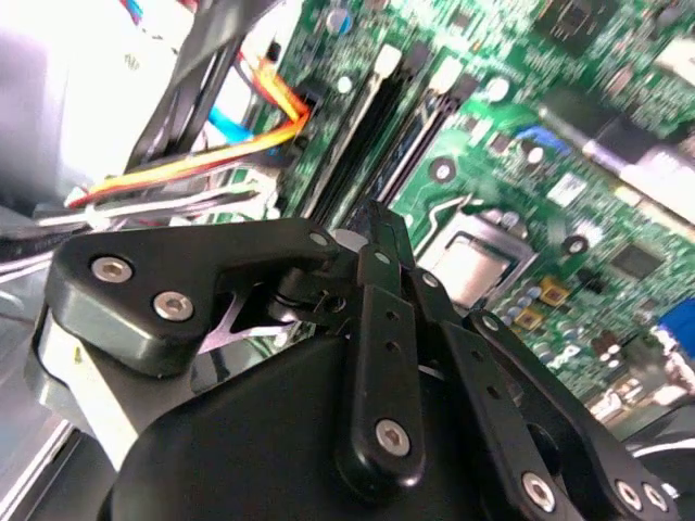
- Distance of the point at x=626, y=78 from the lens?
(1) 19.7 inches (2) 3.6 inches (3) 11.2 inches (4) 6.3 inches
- 4
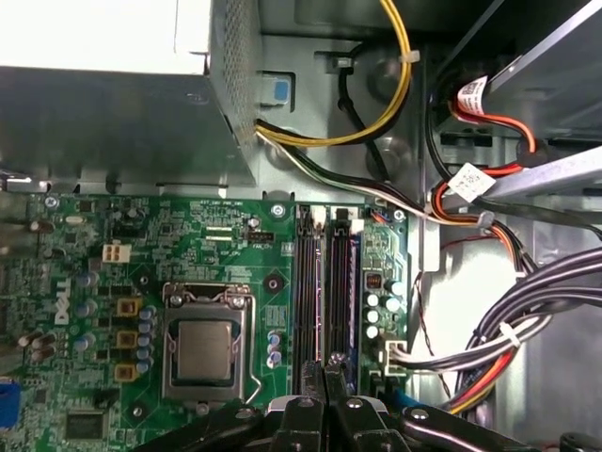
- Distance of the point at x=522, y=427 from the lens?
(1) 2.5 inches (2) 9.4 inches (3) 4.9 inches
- 2
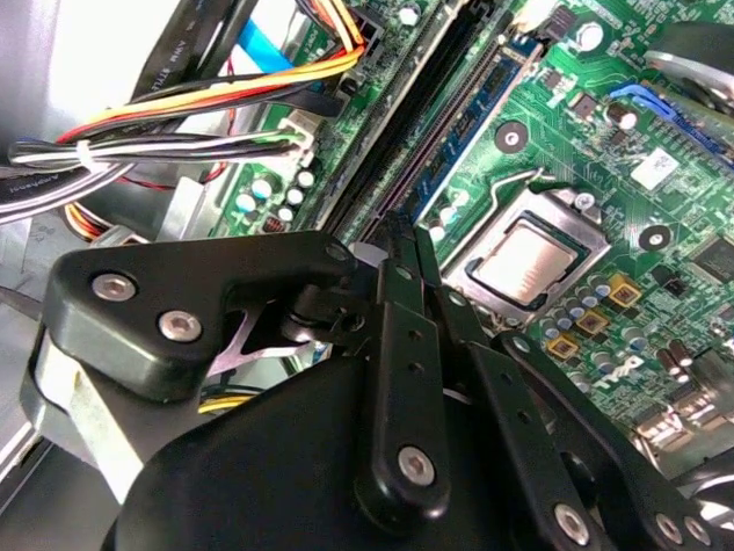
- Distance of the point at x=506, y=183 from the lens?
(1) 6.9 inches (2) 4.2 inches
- 1
